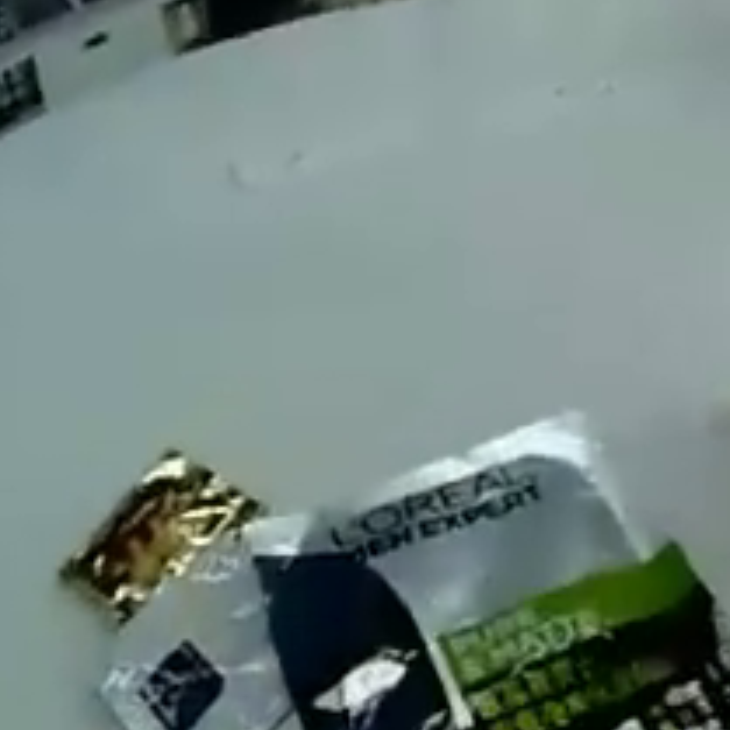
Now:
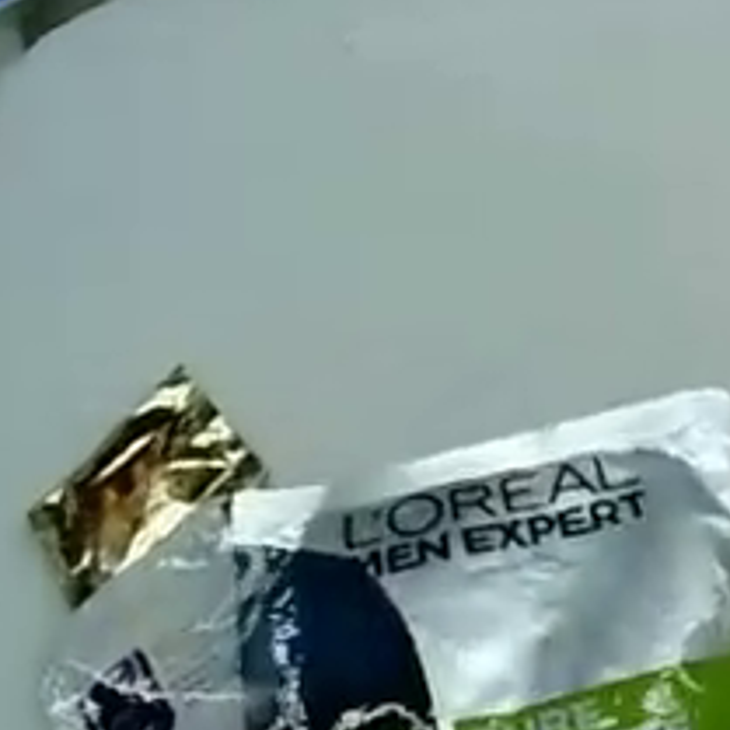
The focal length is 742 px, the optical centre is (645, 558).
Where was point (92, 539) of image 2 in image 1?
[125, 577]
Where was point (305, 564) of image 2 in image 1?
[307, 562]
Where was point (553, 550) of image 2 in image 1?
[482, 526]
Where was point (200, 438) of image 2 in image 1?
[205, 492]
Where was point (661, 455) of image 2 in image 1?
[544, 458]
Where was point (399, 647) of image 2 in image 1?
[390, 601]
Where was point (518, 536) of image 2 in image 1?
[457, 522]
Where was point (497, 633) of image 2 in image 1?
[455, 581]
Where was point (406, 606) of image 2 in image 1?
[389, 575]
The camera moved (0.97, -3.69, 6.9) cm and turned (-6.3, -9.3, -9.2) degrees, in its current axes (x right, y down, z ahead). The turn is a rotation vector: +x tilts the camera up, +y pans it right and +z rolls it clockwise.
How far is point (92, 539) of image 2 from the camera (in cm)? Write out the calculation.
Match in image 1: (125, 577)
Lens distortion: too large to triangulate
Estimated depth ≈ 15.2 cm
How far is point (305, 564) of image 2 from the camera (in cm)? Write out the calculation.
Match in image 1: (307, 562)
Lens distortion: too large to triangulate
Estimated depth ≈ 14.9 cm
